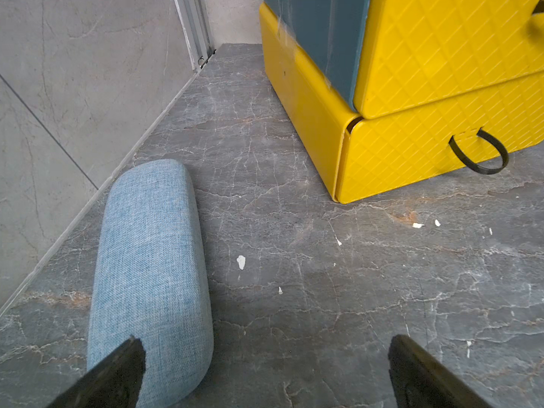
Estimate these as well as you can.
[INFO] claw alignment to the drawers at (x=434, y=73): right 8.3 cm, then up 8.9 cm
[INFO] the blue case at (x=149, y=268) horizontal offset from tool tip: left 6.7 cm
[INFO] the blue case at (x=149, y=268) forward separation from the fingertips along the tool axis: 5.3 cm
